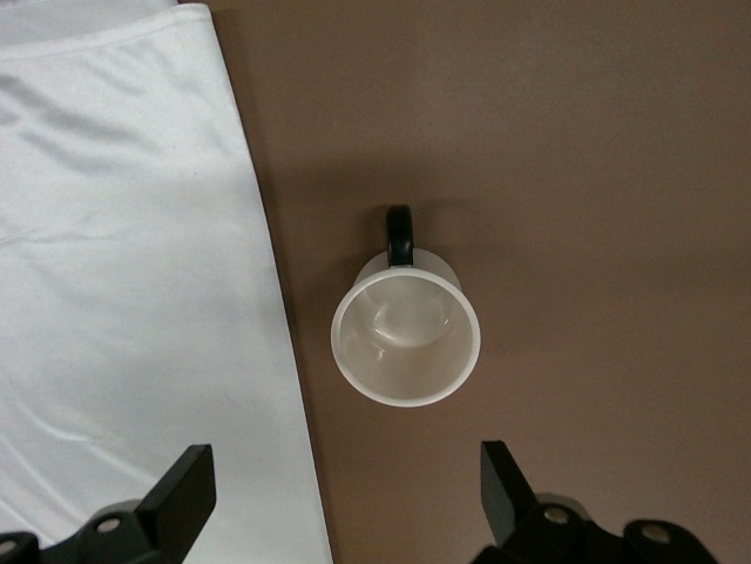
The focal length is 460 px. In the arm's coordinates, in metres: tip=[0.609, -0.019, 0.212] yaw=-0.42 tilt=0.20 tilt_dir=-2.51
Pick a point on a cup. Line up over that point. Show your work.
Cup: pixel (405, 328)
Going straight down, the gripper lands at: (387, 284)
Gap right in the picture ≈ 0.014 m
Gap up in the picture ≈ -0.039 m
Picture right, in the arm's axes = (cos(yaw), sin(yaw)) = (cos(-0.42), sin(-0.42)) = (0.913, -0.408)
Picture up, in the arm's axes = (-sin(yaw), cos(yaw)) = (0.408, 0.913)
Move = gap right × picture right + gap up × picture up = 0.014 × (0.913, -0.408) + (-0.039) × (0.408, 0.913) = (-0.003, -0.041) m
Goal = tip + move = (0.609, -0.019) + (-0.003, -0.041) = (0.606, -0.060) m
Length of the move = √((-0.003)² + (-0.041)²) = 0.041 m
Lined up before the move (within 0.02 m)? 0.041 ≥ 0.02, so no
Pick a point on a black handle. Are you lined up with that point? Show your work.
Black handle: pixel (400, 214)
Going straight down, the gripper lands at: (387, 284)
Gap right in the picture ≈ 0.013 m
Gap up in the picture ≈ 0.063 m
Picture right, in the arm's axes = (cos(yaw), sin(yaw)) = (cos(-0.42), sin(-0.42)) = (0.913, -0.408)
Picture up, in the arm's axes = (-sin(yaw), cos(yaw)) = (0.408, 0.913)
Move = gap right × picture right + gap up × picture up = 0.013 × (0.913, -0.408) + 0.063 × (0.408, 0.913) = (0.038, 0.052) m
Goal = tip + move = (0.609, -0.019) + (0.038, 0.052) = (0.647, 0.033) m
Length of the move = √(0.038² + 0.052²) = 0.064 m
Lined up (within 0.02 m)? 0.064 ≥ 0.02, so no
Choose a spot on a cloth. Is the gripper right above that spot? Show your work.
Cloth: pixel (144, 335)
Going straight down, the gripper lands at: (387, 284)
Gap right in the picture ≈ -0.215 m
Gap up in the picture ≈ -0.050 m
Picture right, in the arm's axes = (cos(yaw), sin(yaw)) = (cos(-0.42), sin(-0.42)) = (0.913, -0.408)
Picture up, in the arm's axes = (-sin(yaw), cos(yaw)) = (0.408, 0.913)
Move = gap right × picture right + gap up × picture up = -0.215 × (0.913, -0.408) + (-0.050) × (0.408, 0.913) = (-0.217, 0.042) m
Goal = tip + move = (0.609, -0.019) + (-0.217, 0.042) = (0.392, 0.023) m
Length of the move = √((-0.217)² + 0.042²) = 0.221 m
Lined up (within 0.02 m)? 0.221 ≥ 0.02, so no
